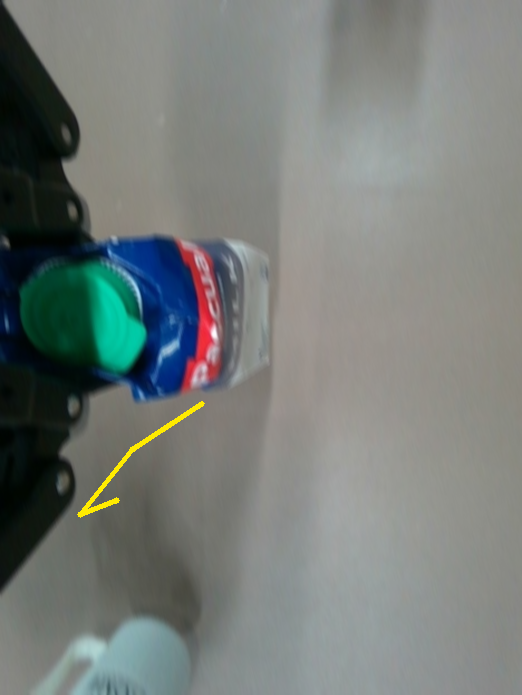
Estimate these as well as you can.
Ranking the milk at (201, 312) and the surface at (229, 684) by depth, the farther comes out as the surface at (229, 684).
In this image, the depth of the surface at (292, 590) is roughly 39.3 cm.
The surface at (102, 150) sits 40.1 cm from the camera.
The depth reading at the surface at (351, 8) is 35.4 cm.
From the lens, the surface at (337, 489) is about 38.0 cm away.
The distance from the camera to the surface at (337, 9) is 35.6 cm.
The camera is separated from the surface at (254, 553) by 39.8 cm.
